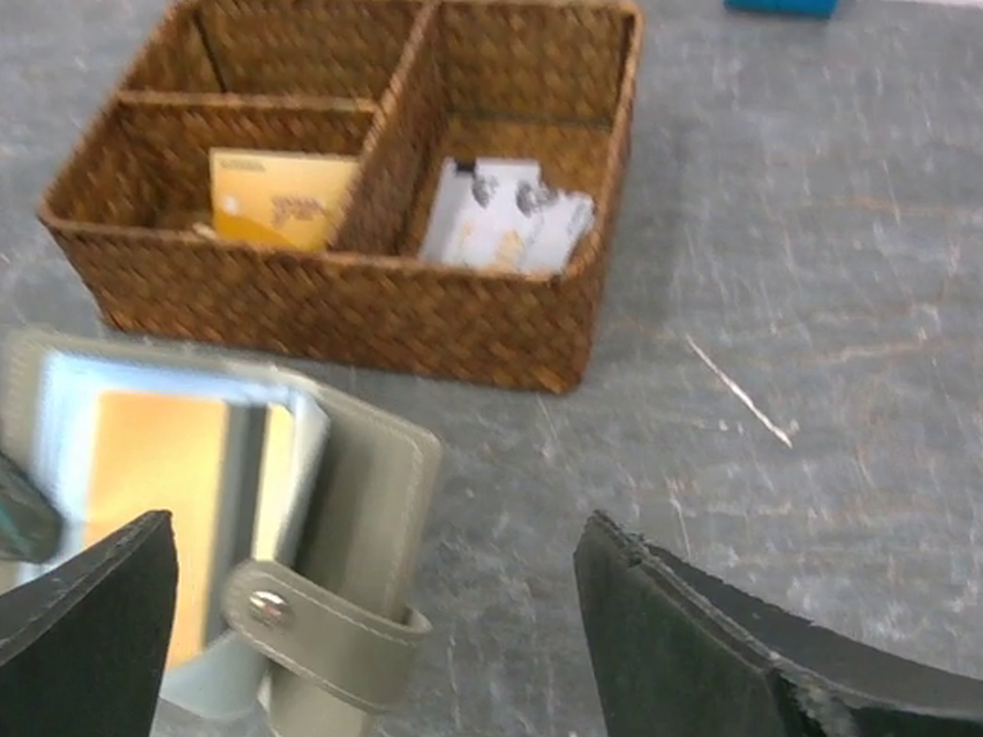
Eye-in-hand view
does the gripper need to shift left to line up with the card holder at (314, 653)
Yes.
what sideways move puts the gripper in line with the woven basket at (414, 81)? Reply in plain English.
That's 16 mm to the right.
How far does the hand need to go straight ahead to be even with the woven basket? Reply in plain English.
316 mm more.
